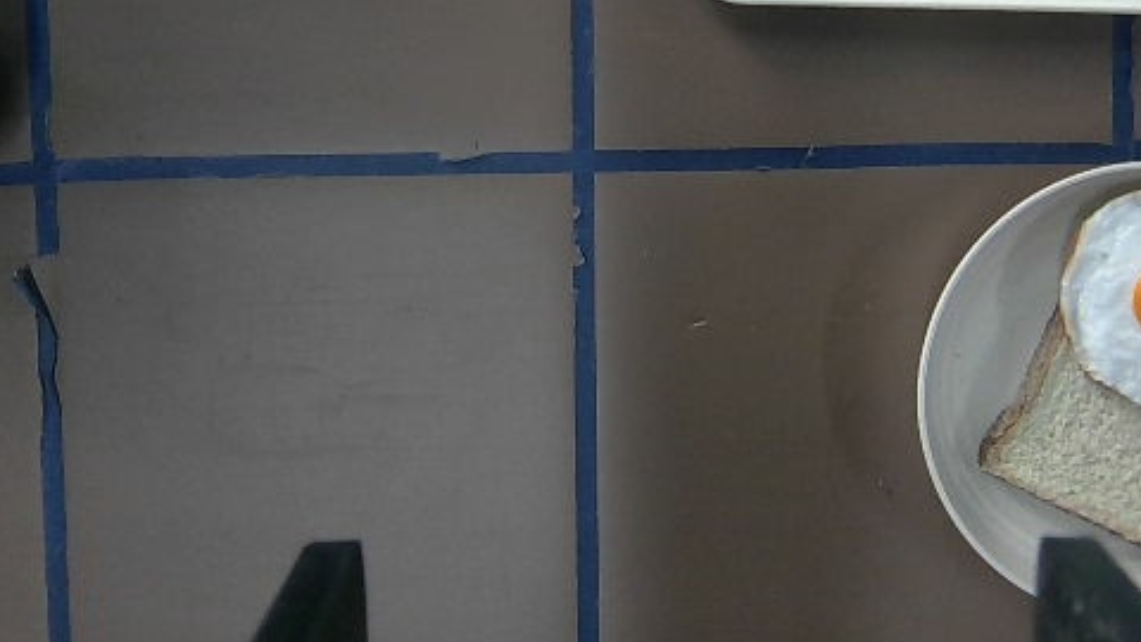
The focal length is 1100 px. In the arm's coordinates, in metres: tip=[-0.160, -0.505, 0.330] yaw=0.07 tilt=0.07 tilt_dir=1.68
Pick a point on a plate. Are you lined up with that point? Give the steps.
Plate: pixel (997, 300)
Spot straight below the gripper: (636, 274)
Gap right in the picture ≈ 0.159 m
Gap up in the picture ≈ -0.014 m
Picture right, in the arm's axes = (cos(yaw), sin(yaw)) = (cos(0.07), sin(0.07)) = (0.998, 0.070)
Picture up, in the arm's axes = (-sin(yaw), cos(yaw)) = (-0.070, 0.998)
Move = gap right * picture right + gap up * picture up = 0.159 * (0.998, 0.070) + (-0.014) * (-0.070, 0.998) = (0.160, -0.003) m
Target = tip + move = (-0.160, -0.505) + (0.160, -0.003) = (0.000, -0.508) m
Length of the move = sqrt(0.160^2 + (-0.003)^2) = 0.160 m
Lined up (within 0.02 m)? 0.160 >= 0.02, so no
